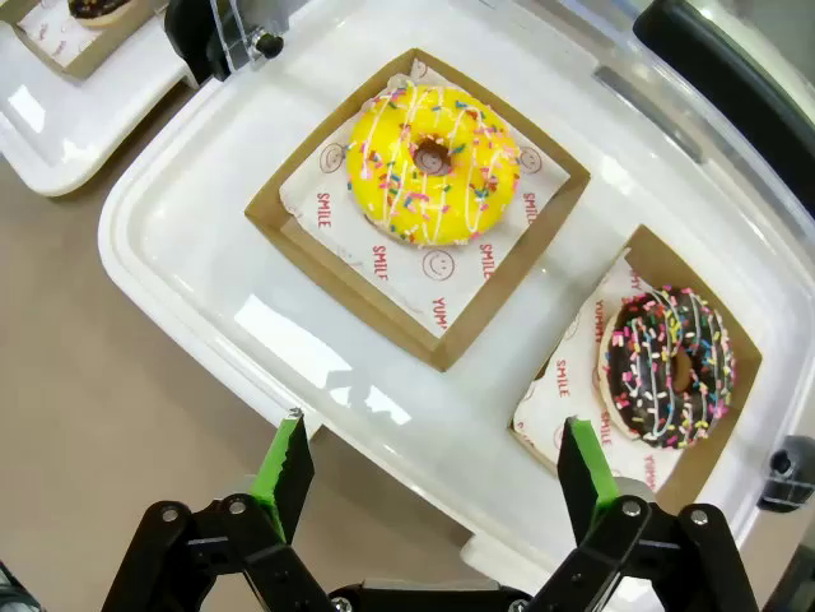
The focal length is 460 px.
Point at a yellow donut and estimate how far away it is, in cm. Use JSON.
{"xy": [437, 126], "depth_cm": 23.3}
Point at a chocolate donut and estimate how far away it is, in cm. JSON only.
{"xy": [664, 324], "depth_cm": 22.5}
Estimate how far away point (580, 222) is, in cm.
26.6
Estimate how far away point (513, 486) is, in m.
0.242
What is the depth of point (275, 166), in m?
0.251
